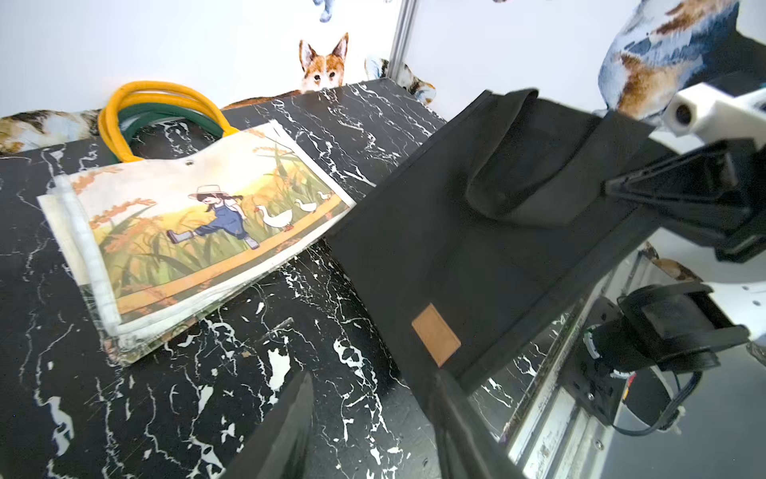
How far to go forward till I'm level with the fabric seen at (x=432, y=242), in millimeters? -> 203
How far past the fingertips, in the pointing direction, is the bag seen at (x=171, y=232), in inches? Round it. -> 10
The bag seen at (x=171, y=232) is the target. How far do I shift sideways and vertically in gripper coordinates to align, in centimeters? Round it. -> 27 to the left / 7 down
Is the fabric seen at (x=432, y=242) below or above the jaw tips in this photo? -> above
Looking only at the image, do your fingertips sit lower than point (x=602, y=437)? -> no
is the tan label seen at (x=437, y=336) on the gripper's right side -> yes
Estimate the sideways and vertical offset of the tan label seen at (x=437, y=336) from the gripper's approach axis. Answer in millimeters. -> 63 to the right / 118 down
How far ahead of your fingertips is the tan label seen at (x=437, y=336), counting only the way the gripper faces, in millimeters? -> 133
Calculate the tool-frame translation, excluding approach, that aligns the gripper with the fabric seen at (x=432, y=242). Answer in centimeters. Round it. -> 6 to the right / 6 down
